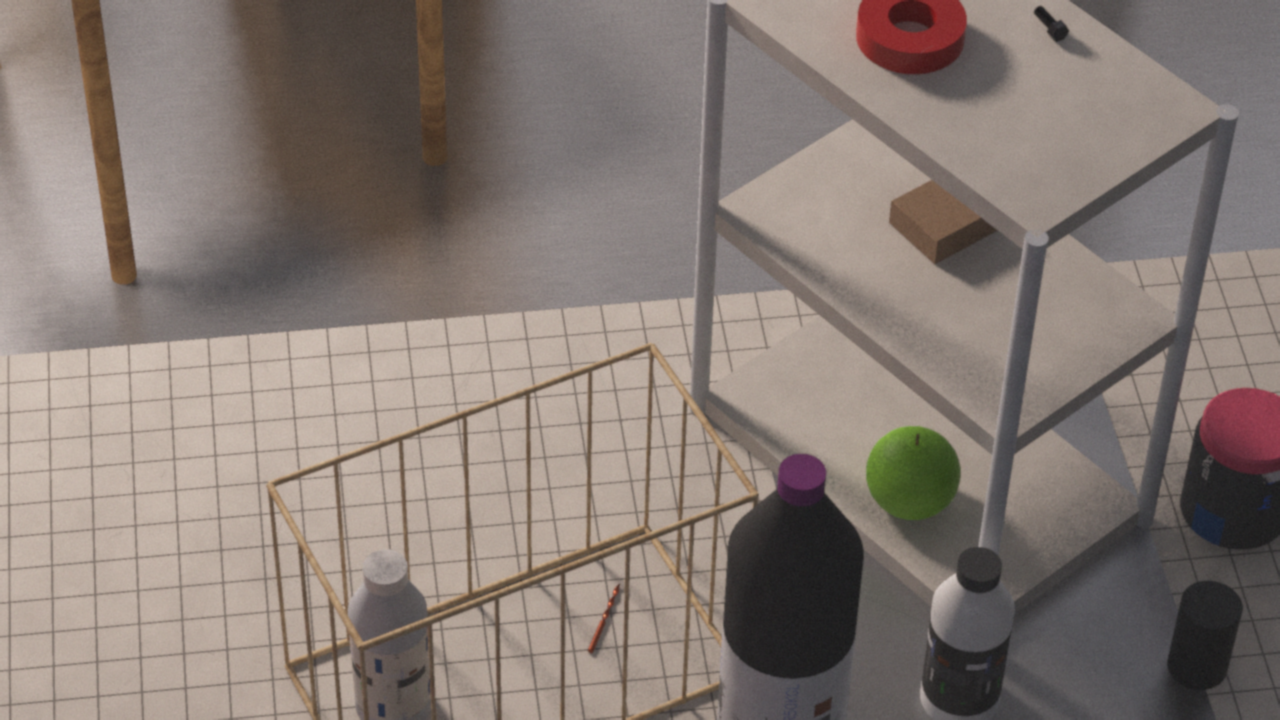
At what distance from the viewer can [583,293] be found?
3.541 m

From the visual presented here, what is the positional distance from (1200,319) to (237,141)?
1453 millimetres

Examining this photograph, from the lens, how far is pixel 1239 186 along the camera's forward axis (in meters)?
3.672

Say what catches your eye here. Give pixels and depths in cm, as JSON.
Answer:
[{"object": "box", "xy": [936, 221], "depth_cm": 229.4}, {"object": "jar", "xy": [1235, 470], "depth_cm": 234.8}]

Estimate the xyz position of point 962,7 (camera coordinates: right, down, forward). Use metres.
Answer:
(0.213, -0.232, 2.155)

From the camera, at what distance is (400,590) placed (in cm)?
219.0

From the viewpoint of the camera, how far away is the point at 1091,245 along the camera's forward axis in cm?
360.4

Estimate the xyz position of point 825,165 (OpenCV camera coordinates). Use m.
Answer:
(0.134, -0.141, 2.364)

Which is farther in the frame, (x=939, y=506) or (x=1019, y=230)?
(x=939, y=506)

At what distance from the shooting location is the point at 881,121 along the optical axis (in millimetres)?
2109

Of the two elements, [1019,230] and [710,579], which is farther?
[710,579]

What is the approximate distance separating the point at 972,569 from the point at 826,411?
11.82 inches

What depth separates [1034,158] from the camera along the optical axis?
2087mm

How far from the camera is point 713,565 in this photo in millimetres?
2296

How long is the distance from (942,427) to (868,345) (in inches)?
8.79

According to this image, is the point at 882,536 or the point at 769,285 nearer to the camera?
the point at 882,536

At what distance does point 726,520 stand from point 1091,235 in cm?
129.9

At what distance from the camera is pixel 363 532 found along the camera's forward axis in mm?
2404
